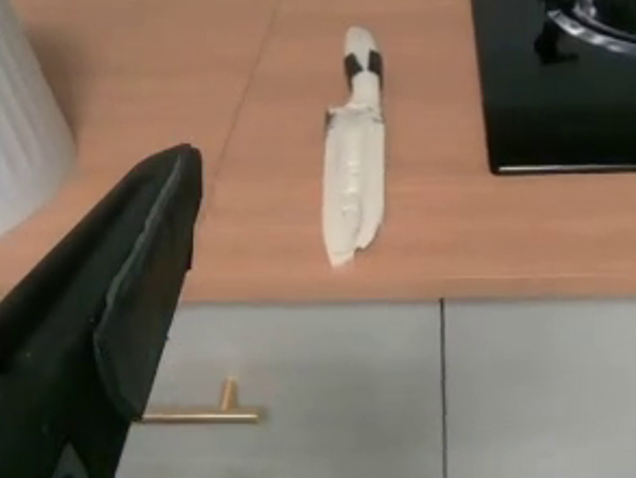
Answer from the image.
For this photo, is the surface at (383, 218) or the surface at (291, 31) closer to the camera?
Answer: the surface at (383, 218)
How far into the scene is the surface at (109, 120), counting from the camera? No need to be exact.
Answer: about 55 cm
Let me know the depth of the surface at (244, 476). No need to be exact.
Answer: about 69 cm
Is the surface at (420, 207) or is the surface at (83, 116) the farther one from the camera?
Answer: the surface at (83, 116)
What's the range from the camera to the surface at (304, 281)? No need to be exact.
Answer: about 43 cm
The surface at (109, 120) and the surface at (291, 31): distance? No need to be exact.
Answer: about 18 cm
